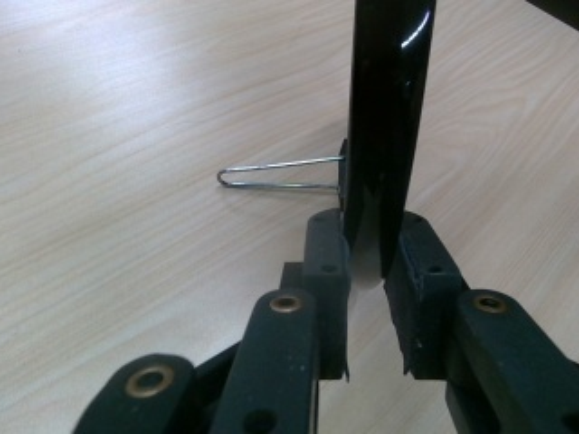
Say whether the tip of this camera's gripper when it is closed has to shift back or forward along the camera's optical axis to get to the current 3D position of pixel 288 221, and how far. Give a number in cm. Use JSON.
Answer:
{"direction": "forward", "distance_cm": 11.2}

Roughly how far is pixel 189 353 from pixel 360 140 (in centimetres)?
14.1

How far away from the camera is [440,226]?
0.772ft

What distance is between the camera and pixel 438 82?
0.32m

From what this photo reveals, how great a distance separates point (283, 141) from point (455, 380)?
0.21 metres

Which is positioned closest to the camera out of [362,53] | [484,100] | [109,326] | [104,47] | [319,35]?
[362,53]

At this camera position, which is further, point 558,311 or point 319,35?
point 319,35

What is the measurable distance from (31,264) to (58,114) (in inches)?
4.04

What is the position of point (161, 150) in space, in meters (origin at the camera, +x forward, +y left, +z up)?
(0.243, 0.076, 0.040)

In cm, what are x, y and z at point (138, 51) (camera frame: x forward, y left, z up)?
(29.4, 10.8, 12.0)

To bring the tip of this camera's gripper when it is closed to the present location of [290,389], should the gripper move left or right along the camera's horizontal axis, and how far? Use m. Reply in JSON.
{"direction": "left", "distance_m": 0.020}

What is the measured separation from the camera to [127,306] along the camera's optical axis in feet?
0.61

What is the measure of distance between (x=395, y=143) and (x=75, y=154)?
0.705 ft

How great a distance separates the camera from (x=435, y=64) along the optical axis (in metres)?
0.34

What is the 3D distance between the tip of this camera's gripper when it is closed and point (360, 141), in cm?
4.5

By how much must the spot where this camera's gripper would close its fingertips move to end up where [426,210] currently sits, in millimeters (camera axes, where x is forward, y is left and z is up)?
(128, -66, 12)

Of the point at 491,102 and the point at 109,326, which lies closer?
the point at 109,326

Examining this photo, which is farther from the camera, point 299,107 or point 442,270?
point 299,107

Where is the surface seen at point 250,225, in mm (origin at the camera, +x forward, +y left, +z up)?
(220, 21, -4)

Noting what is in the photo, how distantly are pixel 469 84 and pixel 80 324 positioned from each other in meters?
0.33

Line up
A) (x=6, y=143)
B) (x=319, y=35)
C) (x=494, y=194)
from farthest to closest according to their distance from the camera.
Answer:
(x=319, y=35)
(x=494, y=194)
(x=6, y=143)

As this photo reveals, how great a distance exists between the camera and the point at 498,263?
0.736ft

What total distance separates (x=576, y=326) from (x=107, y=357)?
0.24 meters

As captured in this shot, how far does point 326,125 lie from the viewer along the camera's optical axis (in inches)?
10.78

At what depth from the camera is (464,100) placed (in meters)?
0.31

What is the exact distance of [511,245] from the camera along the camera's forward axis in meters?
0.23

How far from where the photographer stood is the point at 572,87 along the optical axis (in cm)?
34.9
